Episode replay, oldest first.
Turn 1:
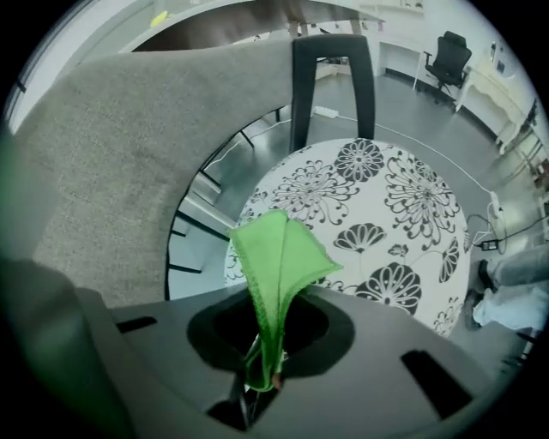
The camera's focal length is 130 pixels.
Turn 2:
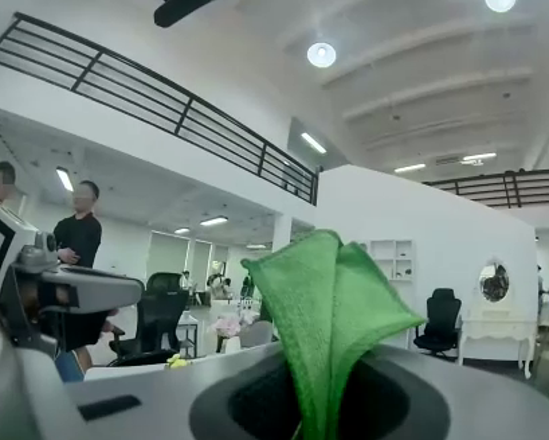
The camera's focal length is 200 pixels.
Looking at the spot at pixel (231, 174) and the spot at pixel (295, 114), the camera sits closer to the spot at pixel (231, 174).
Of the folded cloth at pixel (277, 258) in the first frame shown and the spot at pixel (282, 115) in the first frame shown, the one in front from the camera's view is the folded cloth at pixel (277, 258) in the first frame shown.
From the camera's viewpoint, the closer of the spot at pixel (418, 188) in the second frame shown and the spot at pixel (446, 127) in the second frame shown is the spot at pixel (418, 188) in the second frame shown.
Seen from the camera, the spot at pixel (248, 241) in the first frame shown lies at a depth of 10.2 centimeters.
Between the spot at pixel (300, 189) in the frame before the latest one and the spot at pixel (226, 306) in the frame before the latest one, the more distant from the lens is the spot at pixel (300, 189) in the frame before the latest one.
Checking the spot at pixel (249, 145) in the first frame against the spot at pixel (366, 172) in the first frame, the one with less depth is the spot at pixel (366, 172) in the first frame.
